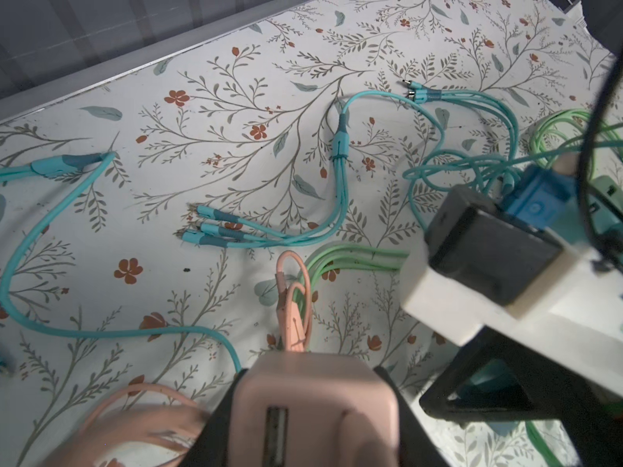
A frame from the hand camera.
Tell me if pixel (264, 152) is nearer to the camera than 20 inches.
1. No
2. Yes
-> 2
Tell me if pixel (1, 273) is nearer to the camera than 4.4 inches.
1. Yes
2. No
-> 2
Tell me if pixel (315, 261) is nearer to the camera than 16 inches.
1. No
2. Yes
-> 2
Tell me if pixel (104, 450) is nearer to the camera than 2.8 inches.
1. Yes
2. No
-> 2
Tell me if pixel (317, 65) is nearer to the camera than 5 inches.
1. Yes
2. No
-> 2
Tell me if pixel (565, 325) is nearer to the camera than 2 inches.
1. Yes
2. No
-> 2
